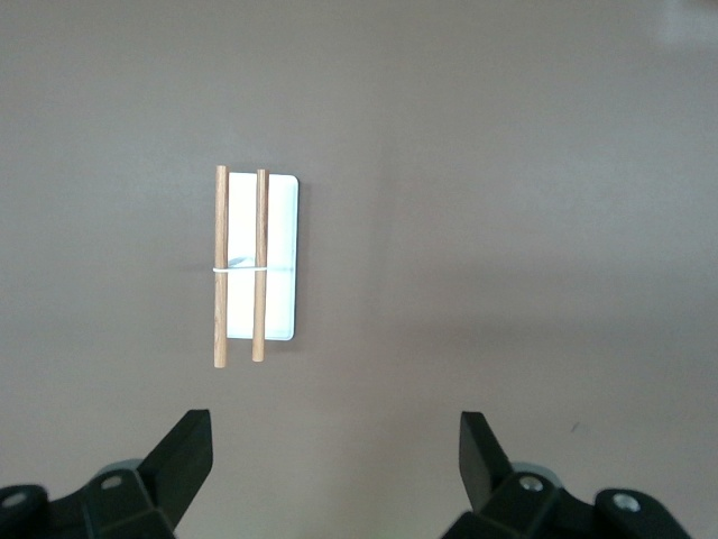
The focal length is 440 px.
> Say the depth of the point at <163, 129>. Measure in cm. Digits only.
62
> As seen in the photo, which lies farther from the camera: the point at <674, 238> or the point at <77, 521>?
point at <674, 238>
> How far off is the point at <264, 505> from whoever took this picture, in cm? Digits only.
69
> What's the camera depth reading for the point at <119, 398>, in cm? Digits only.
67
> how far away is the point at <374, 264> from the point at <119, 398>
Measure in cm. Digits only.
44
